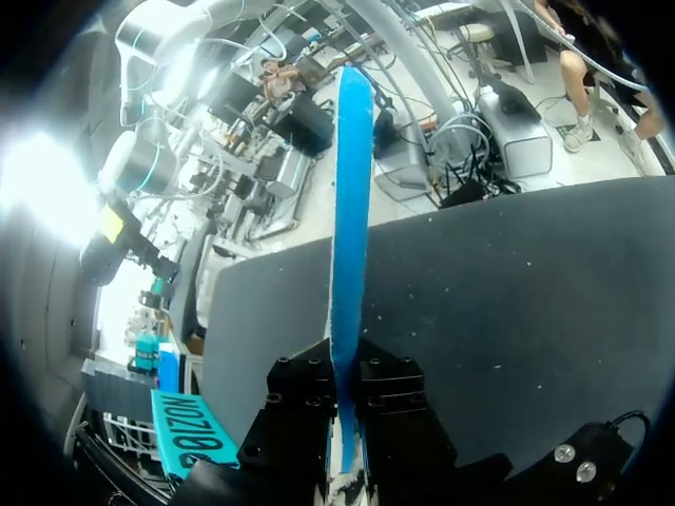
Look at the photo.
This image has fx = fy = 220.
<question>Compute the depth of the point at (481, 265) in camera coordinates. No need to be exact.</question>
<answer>~6in</answer>
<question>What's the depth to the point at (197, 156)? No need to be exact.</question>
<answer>~59in</answer>
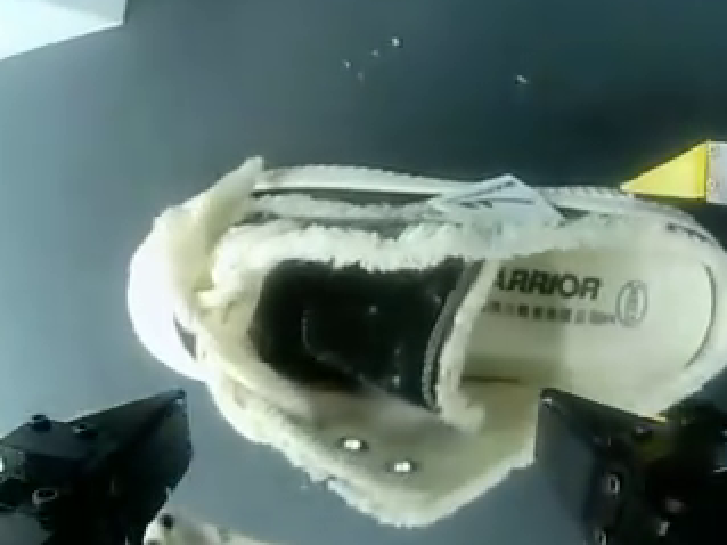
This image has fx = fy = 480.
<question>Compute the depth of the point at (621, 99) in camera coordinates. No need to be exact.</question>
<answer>~7in</answer>
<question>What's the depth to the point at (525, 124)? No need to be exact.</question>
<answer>~7in</answer>
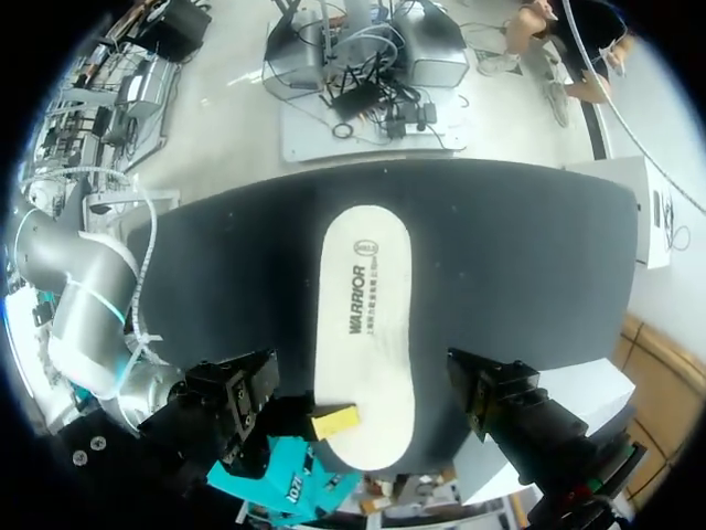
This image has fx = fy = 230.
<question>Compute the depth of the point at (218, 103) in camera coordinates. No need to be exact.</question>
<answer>~35in</answer>
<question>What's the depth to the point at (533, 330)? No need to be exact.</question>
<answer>~12in</answer>
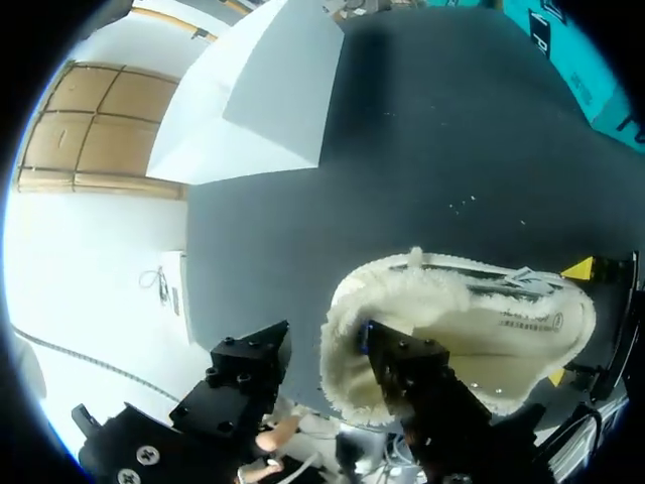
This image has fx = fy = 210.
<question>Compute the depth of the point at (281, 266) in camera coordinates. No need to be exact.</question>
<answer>~11in</answer>
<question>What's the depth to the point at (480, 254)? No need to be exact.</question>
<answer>~6in</answer>
